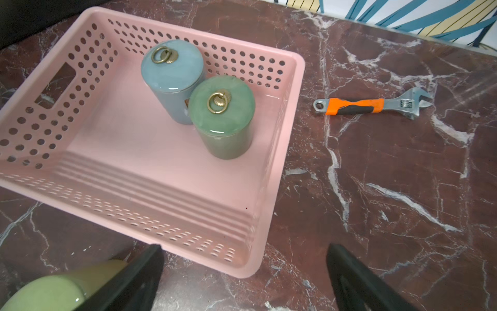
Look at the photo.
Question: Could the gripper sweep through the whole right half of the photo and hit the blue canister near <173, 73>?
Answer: No.

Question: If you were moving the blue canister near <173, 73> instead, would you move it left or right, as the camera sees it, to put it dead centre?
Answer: Right.

